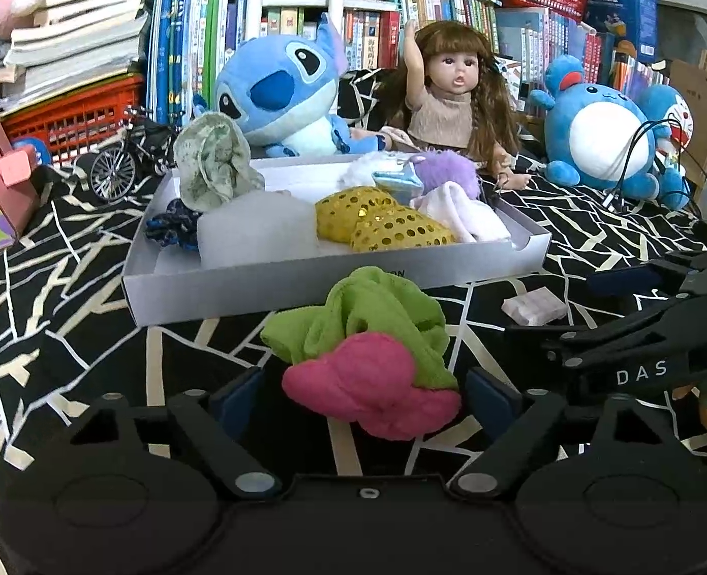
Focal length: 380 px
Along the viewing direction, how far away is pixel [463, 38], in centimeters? 39.6 centimeters
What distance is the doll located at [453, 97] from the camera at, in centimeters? 45.4 centimeters
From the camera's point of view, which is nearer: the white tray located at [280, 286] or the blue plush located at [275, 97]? The white tray
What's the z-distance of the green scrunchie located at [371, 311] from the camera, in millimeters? 140 millimeters
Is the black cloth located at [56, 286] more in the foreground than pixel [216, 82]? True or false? True
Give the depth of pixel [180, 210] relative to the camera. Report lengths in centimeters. 26.2 centimeters
